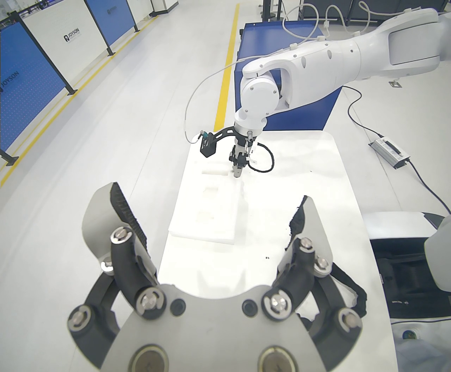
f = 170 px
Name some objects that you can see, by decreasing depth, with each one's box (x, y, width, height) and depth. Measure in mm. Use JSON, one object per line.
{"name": "blue partition panel", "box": [87, 0, 47, 45], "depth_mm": 3280}
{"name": "white partition panel", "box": [24, 0, 83, 82], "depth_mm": 2376}
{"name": "silver power adapter", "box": [369, 137, 41, 32], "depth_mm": 1210}
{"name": "blue partition panel", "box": [234, 21, 107, 109], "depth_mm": 815}
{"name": "black strap", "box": [330, 263, 37, 55], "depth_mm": 361}

